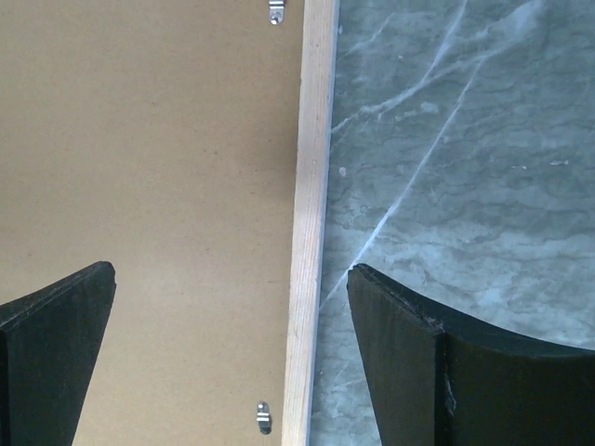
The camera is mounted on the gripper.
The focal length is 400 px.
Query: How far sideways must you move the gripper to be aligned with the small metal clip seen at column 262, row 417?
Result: 0.7 in right
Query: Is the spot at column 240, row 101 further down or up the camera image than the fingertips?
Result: up
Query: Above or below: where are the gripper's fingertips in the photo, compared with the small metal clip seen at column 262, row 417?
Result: above
